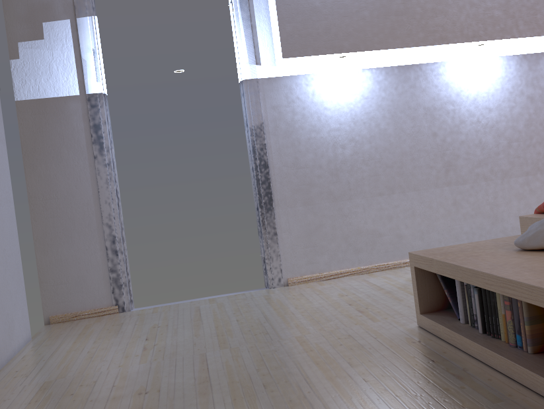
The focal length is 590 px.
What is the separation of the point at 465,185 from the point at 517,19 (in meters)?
1.11

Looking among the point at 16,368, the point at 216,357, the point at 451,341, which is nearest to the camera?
the point at 451,341

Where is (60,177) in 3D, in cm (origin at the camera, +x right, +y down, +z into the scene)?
(-124, -16, 348)

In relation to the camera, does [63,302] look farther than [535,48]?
No

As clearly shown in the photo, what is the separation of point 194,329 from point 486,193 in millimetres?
2183

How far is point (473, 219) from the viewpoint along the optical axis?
12.7ft

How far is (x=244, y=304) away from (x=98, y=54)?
5.62 feet

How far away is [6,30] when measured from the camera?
135 inches

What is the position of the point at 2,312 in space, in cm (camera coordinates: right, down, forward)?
(-123, 49, 275)

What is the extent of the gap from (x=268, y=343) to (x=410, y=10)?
7.39 ft

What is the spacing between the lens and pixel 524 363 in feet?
5.48

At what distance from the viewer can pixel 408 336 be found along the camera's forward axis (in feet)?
7.46

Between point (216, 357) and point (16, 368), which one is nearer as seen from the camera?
point (216, 357)

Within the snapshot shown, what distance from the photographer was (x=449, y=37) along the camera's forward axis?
3587 mm

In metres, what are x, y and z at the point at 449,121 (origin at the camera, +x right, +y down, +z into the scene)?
(1.18, -0.55, 3.83)

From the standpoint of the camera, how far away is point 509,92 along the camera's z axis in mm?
3893

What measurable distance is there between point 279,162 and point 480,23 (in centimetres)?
155

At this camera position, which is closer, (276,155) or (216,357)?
(216,357)

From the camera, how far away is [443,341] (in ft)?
7.08

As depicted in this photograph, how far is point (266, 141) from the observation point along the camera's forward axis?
144 inches

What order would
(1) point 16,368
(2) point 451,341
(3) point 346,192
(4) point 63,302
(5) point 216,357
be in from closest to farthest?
1. (2) point 451,341
2. (5) point 216,357
3. (1) point 16,368
4. (4) point 63,302
5. (3) point 346,192

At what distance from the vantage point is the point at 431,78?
381cm

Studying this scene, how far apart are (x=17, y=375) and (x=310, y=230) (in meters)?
1.85
